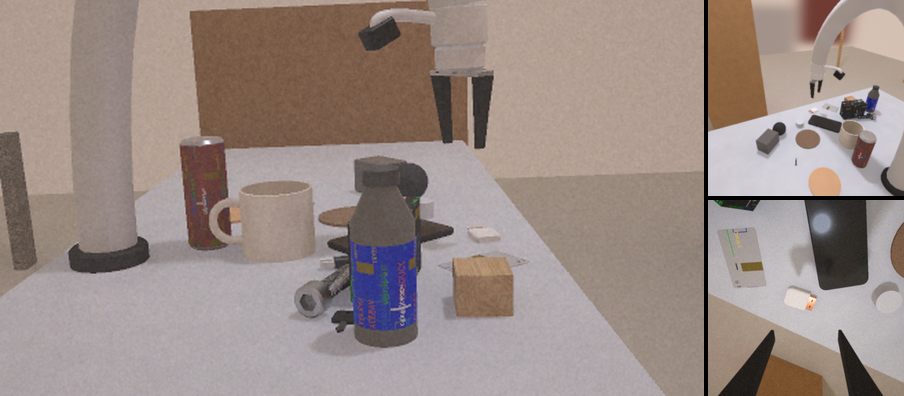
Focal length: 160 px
Q1. What's the distance to pixel column 776, row 357 from the camera position?
a: 149 centimeters
b: 77 centimeters
A1. a

Q2. Camera distance of the card seen at column 742, row 257?
a: 24 centimeters
b: 38 centimeters
A2. a

Q3. Which would the camera see as farther away: the plug seen at column 799, row 299 or pixel column 736, row 364?
a: pixel column 736, row 364
b: the plug seen at column 799, row 299
A3. a

Q4. Q: distance between the card seen at column 742, row 257 and the plug seen at column 799, row 299?
a: 6 centimeters
b: 10 centimeters
A4. b

Q5. In this picture, how far from the camera is the cylinder seen at column 886, row 299?
a: 13 centimeters
b: 66 centimeters
c: 39 centimeters
d: 23 centimeters
A5. d

Q6. So how far away from us is the phone seen at column 839, row 241 in this picture?
a: 21 centimeters
b: 13 centimeters
c: 8 centimeters
A6. a

Q7. Please give distance of the phone seen at column 839, row 241 from the cylinder seen at column 886, row 299.
a: 5 centimeters
b: 11 centimeters
A7. b

